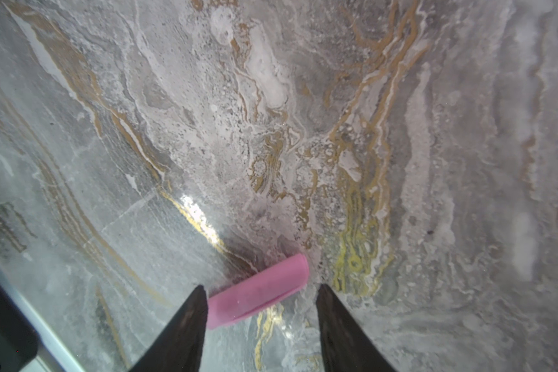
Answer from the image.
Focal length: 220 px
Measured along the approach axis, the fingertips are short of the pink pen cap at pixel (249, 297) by 0.008 meters.
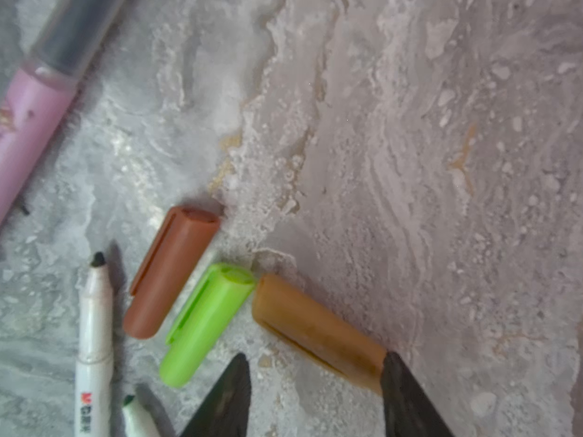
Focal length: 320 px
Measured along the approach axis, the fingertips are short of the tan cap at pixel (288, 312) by 0.008 meters.
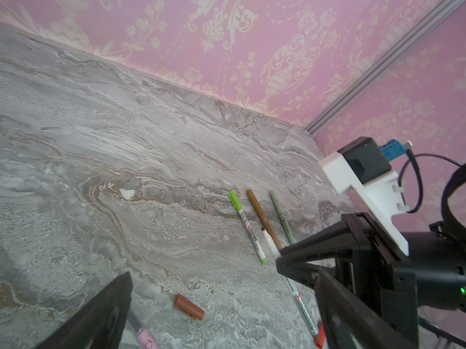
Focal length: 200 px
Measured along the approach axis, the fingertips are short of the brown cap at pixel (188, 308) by 0.087 meters.
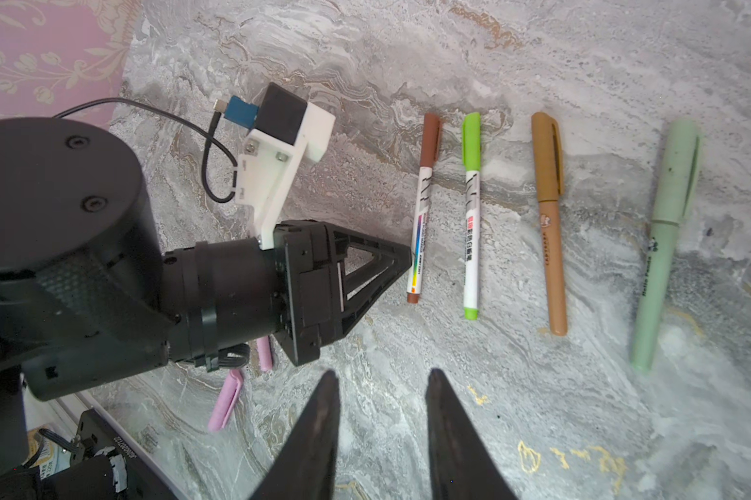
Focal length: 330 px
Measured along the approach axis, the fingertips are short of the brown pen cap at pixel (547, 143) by 0.152 meters.
